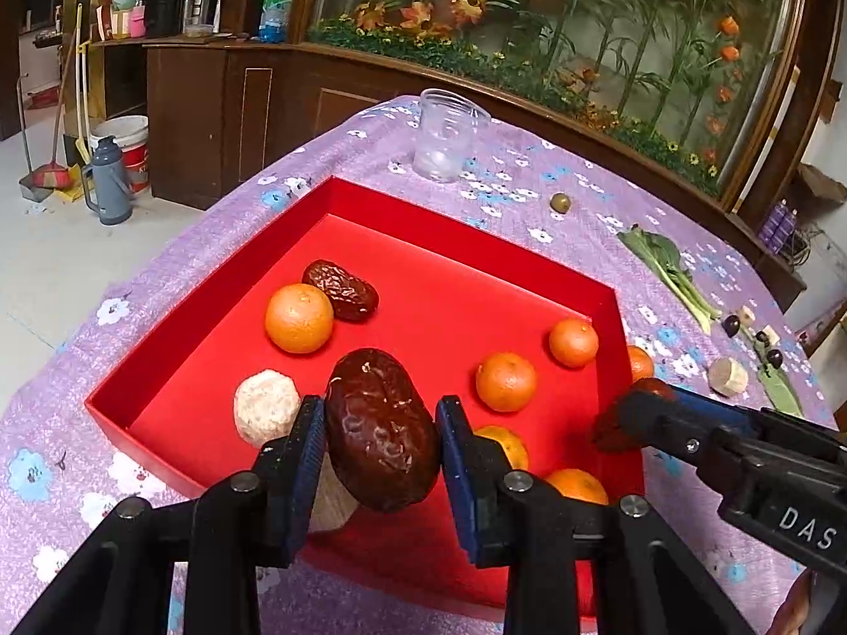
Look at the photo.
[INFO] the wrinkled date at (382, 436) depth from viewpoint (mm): 98
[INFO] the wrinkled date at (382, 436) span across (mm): 31
